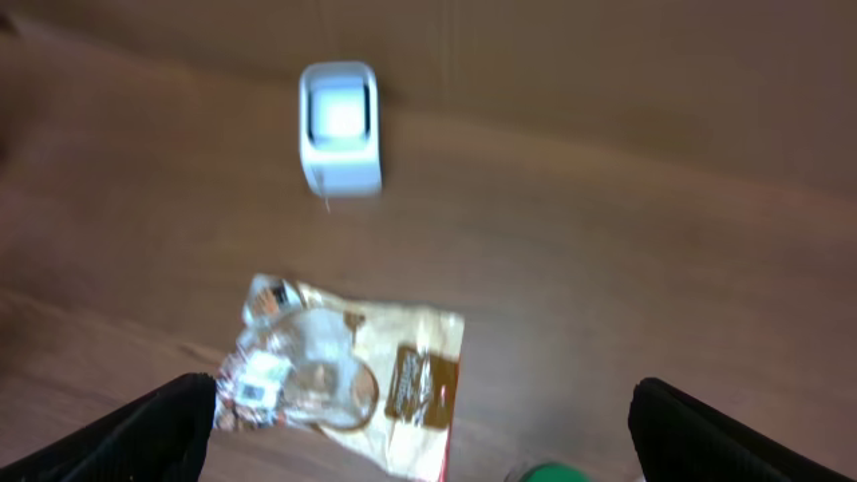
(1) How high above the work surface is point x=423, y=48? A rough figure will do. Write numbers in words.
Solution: ninety-one millimetres
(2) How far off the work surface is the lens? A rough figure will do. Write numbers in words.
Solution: four hundred fifty-one millimetres
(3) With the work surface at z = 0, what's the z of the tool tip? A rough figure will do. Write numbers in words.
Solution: three hundred fifty millimetres
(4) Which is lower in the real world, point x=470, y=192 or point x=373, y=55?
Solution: point x=470, y=192
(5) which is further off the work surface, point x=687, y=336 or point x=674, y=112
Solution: point x=674, y=112
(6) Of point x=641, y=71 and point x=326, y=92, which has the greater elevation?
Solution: point x=641, y=71
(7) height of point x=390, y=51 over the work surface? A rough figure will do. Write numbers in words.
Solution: seventy-five millimetres
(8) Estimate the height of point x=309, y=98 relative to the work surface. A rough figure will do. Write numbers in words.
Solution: eighty-three millimetres
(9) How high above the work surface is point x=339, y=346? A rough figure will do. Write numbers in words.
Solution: eighteen millimetres
